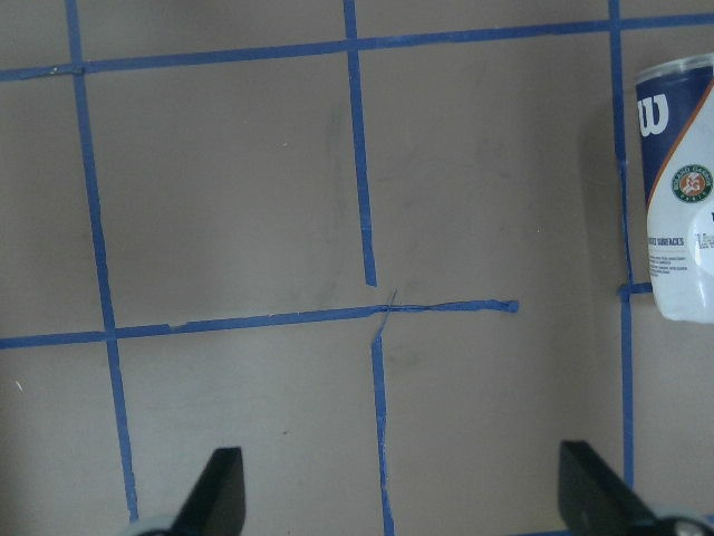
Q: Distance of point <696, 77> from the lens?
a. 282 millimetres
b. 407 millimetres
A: b
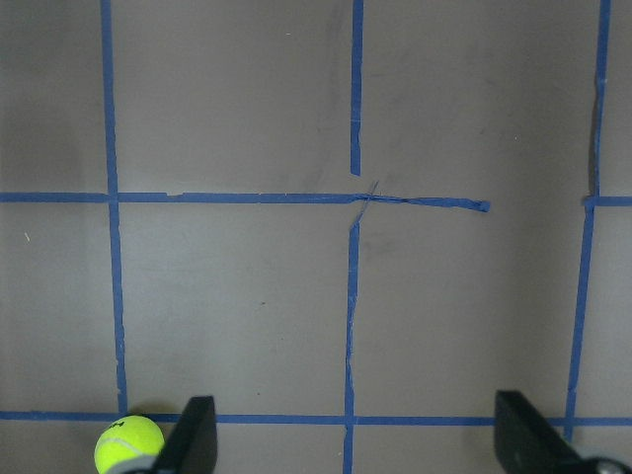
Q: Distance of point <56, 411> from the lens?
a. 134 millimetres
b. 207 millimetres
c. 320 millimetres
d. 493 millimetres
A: d
